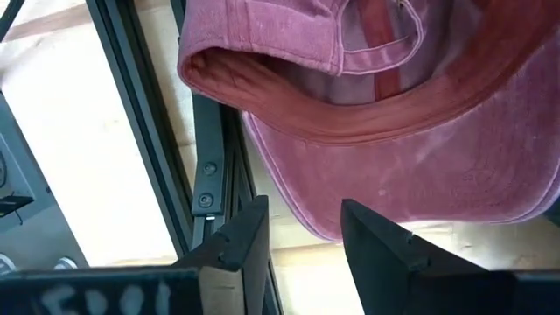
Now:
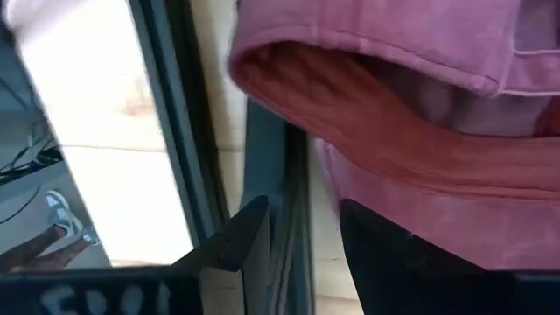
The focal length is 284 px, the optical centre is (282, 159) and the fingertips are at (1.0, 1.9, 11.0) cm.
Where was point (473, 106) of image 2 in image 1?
[335, 85]
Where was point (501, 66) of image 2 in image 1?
[338, 57]
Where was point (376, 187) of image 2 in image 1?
[290, 144]
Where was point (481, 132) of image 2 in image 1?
[346, 102]
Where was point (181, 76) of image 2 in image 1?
[145, 91]
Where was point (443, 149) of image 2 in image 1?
[326, 115]
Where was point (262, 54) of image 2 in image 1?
[199, 64]
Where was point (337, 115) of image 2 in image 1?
[254, 97]
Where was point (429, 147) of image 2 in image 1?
[317, 114]
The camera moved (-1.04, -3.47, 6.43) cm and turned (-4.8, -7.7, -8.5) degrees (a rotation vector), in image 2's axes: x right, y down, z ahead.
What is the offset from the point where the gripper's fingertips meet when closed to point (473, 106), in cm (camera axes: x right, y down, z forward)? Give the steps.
Same point in image 1: (335, 85)
Lens distortion: small
With the camera's turn undone = (335, 85) rotated by (4.8, 7.7, 8.5) degrees = (391, 68)
Disparity in x = 391 − 473 = -82 px
Pixels from centre = 391 − 282 = 109 px
Depth = (focal length × move right − pixels from centre × move ahead) ÷ disparity = (284 × (-1.04) − 109 × 6.43) ÷ (-82) = (-295.36 − 700.87) ÷ (-82) = -996.23 ÷ (-82) = 12.1 cm
Right of the camera ≈ 8.3 cm
Down from the camera ≈ -2.3 cm
From the fingertips = (right, down, depth) − fingertips = (8.3, -2.3, 12.1) − (1.0, 1.9, 11.0) = (7.3, -4.2, 1.1) cm
Would closing now pinch that exact spot? no
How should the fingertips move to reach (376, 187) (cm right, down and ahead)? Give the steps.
Same point in image 1: (290, 144)
Lens distortion: small
With the camera's turn undone = (290, 144) rotated by (4.8, 7.7, 8.5) degrees = (333, 124)
Disparity in y = 124 − 187 = -63 px
Pixels from centre = 124 − 159 = -35 px
Depth = (focal length × move down − pixels from centre × move ahead) ÷ disparity = (284 × (-3.47) − (-35) × 6.43) ÷ (-63) = (-985.48 − (-225.05)) ÷ (-63) = -760.43 ÷ (-63) = 12.1 cm
Right of the camera = (x − centre x) × depth ÷ focal length = (376 − 282) × 12.1 ÷ 284 = 4.0 cm
Down from the camera = (y − centre y) × depth ÷ focal length = (187 − 159) × 12.1 ÷ 284 = 1.2 cm
From the fingertips = (right, down, depth) − fingertips = (4.0, 1.2, 12.1) − (1.0, 1.9, 11.0) = (3.0, -0.7, 1.1) cm
Would closing now pinch that exact spot? maybe
